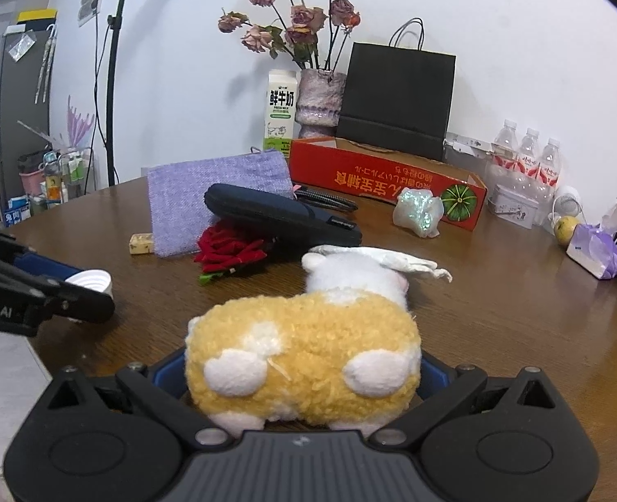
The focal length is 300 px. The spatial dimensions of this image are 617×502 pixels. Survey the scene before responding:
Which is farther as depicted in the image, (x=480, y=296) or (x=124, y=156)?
(x=124, y=156)

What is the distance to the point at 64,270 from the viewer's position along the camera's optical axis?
16.1 centimetres

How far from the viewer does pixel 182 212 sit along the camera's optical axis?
0.839 feet

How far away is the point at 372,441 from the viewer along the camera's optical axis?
53mm

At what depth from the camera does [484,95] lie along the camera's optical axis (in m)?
0.59

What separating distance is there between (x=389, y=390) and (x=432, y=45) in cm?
82.6

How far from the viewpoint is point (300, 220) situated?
0.23 metres

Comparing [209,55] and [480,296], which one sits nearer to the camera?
[480,296]

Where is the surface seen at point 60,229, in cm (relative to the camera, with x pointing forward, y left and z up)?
(27.3, 29.5, 3.2)

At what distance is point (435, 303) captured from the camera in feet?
0.76

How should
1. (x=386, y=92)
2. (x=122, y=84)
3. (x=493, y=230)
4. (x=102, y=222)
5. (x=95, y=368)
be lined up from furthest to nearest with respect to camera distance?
1. (x=122, y=84)
2. (x=386, y=92)
3. (x=493, y=230)
4. (x=102, y=222)
5. (x=95, y=368)

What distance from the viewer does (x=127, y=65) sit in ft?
3.60

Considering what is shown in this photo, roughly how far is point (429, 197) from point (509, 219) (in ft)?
1.16

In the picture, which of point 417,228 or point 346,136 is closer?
point 417,228

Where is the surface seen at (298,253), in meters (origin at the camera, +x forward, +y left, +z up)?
(0.277, 0.009, -0.002)

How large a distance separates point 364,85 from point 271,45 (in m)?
0.25

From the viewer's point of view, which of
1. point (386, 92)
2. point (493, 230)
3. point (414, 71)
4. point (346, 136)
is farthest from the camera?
point (346, 136)

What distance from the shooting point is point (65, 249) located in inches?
9.33

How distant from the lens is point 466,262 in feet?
1.03

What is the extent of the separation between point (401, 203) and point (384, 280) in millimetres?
236

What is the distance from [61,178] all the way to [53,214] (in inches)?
59.01

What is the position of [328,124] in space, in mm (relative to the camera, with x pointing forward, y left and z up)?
(705, -50, 311)
